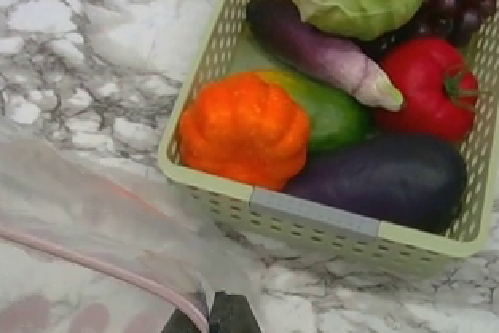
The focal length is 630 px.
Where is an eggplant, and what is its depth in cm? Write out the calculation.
Location: (405, 180)
Edges: (315, 155), (462, 192)
Apparent size = √((462 − 315)² + (192 − 155)²) = 152 px
True size ≈ 9.9 cm
Depth = focal length × true size / apparent size = 630 × 9.9 / 152 = 41.0 cm
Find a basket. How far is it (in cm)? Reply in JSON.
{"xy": [391, 247], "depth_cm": 41.0}
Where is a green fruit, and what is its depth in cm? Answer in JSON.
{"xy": [341, 121], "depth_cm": 44.7}
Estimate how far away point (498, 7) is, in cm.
48.2
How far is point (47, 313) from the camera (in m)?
0.423
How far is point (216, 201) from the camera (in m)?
0.419
